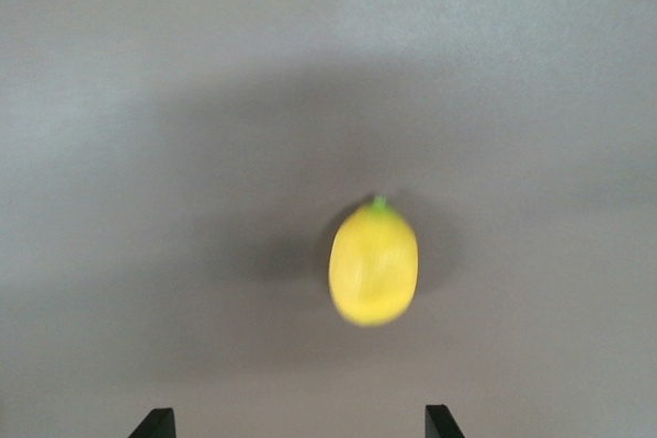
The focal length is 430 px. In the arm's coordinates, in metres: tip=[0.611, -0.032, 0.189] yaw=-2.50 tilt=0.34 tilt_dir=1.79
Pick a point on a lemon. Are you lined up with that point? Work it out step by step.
Lemon: at (374, 249)
Where the gripper would land: (338, 267)
Offset right in the picture ≈ 0.023 m
Offset up in the picture ≈ 0.013 m
Picture right, in the arm's axes = (cos(yaw), sin(yaw)) = (cos(-2.50), sin(-2.50)) = (-0.801, -0.598)
Picture up, in the arm's axes = (-sin(yaw), cos(yaw)) = (0.598, -0.801)
Move = offset right * picture right + offset up * picture up = 0.023 * (-0.801, -0.598) + 0.013 * (0.598, -0.801) = (-0.011, -0.024) m
New position = tip + move = (0.611, -0.032) + (-0.011, -0.024) = (0.600, -0.056) m
Length of the move = sqrt((-0.011)^2 + (-0.024)^2) = 0.026 m
Lined up (within 0.02 m)? 0.026 >= 0.02, so no
